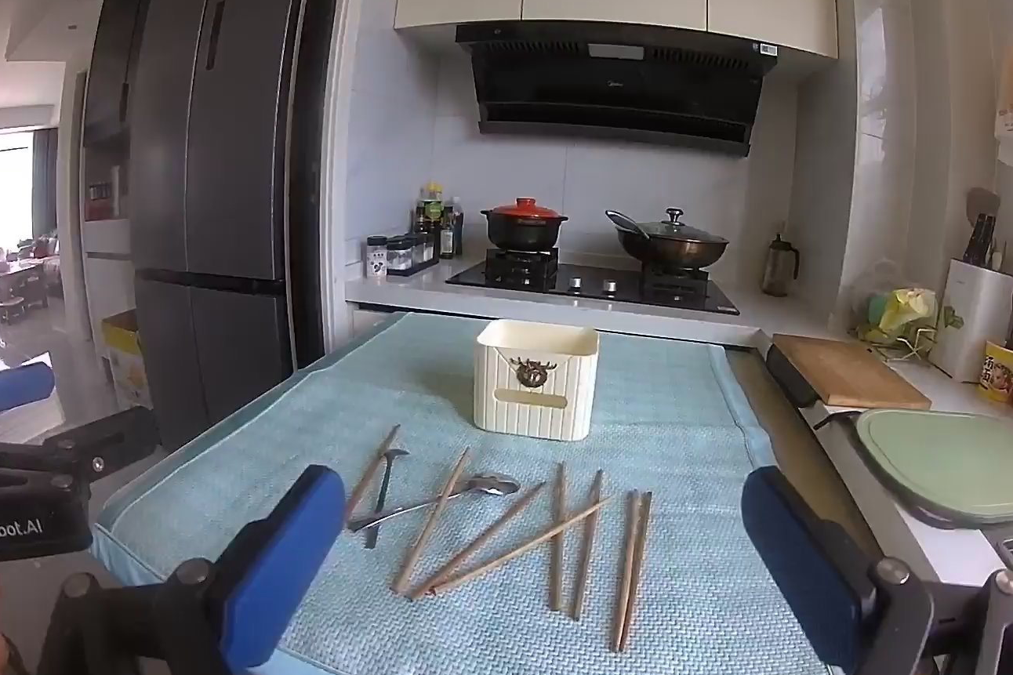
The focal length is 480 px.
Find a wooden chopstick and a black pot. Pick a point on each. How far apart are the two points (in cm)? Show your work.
Wooden chopstick: at (420, 542), depth ≈ 41.4 cm
Black pot: at (524, 226), depth ≈ 132.1 cm
Difference across the image ≈ 48.3 cm
Depth difference = 132.1 − 41.4 = 90.7 cm
Total distance = √(difference across the image² + depth difference²) = √(48.3² + 90.7²) = 102.8 cm
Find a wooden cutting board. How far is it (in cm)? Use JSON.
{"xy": [847, 375], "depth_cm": 70.3}
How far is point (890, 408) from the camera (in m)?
0.596
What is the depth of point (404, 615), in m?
0.334
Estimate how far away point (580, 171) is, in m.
1.578
